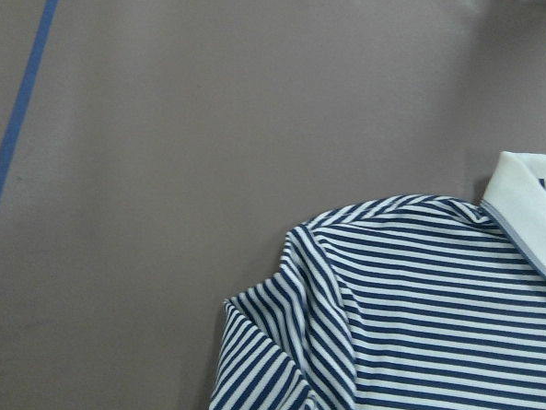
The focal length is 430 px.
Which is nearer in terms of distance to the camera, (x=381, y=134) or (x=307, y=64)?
(x=381, y=134)

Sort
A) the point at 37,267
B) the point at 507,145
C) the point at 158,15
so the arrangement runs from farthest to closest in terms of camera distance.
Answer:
the point at 158,15
the point at 507,145
the point at 37,267

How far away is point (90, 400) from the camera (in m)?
0.221

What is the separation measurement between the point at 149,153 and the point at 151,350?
12.6 cm

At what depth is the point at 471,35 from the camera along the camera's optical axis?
33.4cm

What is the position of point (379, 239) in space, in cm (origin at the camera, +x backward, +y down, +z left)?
(-25.7, 2.1, -6.4)

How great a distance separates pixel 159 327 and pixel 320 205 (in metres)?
0.119

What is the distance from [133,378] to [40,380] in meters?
0.049

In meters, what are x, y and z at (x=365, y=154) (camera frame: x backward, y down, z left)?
(-0.287, -0.034, -0.062)

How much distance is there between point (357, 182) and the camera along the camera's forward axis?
0.278m

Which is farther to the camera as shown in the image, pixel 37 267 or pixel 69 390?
pixel 37 267

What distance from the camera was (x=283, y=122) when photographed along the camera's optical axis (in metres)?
0.297

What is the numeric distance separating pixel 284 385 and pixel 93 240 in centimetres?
14.8

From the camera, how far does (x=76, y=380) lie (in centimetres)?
22.5

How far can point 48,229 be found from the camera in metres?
0.261

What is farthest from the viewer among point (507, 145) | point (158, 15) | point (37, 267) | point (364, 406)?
point (158, 15)

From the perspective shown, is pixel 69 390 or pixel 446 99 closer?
pixel 69 390

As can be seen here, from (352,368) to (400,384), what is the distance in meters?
0.027

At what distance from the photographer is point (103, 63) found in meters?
0.317

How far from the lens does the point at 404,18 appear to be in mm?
341

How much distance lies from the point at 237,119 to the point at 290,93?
44 mm

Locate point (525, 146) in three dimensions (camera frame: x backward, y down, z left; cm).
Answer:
(-29.1, -4.0, -17.3)

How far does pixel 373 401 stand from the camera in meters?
0.218
